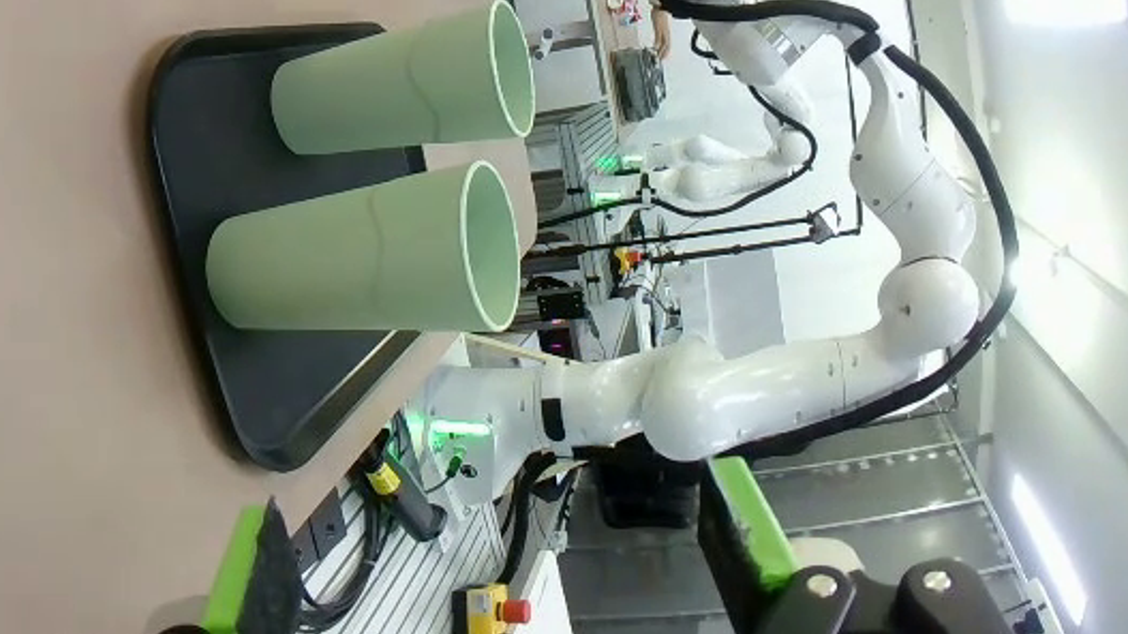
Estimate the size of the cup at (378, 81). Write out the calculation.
Actual size ≈ 16.4 cm
Edges: (272, 93), (530, 66)
Apparent size = √((530 - 272)² + (93 - 66)²) = 259 px
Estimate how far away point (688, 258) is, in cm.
258.3
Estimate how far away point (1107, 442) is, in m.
2.520
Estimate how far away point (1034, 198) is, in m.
3.192
